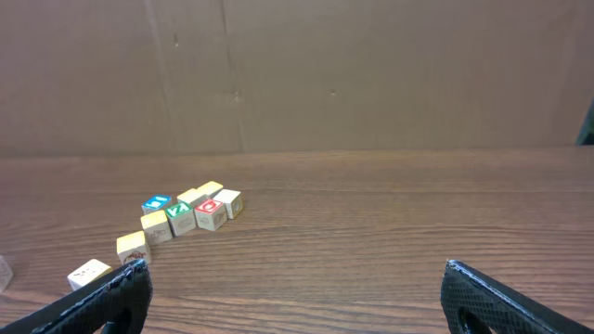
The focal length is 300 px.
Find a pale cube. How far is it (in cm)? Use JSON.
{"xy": [94, 269], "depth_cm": 31.6}
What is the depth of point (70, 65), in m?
0.610
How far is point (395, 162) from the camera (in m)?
0.560
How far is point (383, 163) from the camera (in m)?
0.559
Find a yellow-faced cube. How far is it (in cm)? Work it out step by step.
Position in the image: (133, 246)
Edge pixels: (117, 248), (148, 247)
Apparent size = √((148 − 117)² + (248 − 247)²) = 31 px
Physical size ≈ 3.4 cm
Depth = focal length × physical size ÷ apparent size = 300 × 3.4 ÷ 31 = 32.9 cm
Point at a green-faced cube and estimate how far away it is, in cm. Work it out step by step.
Position in the image: (180, 214)
Edge pixels: (176, 205), (186, 231)
Apparent size = √((186 − 176)² + (231 − 205)²) = 28 px
Physical size ≈ 3.8 cm
Depth = focal length × physical size ÷ apparent size = 300 × 3.8 ÷ 28 = 40.7 cm
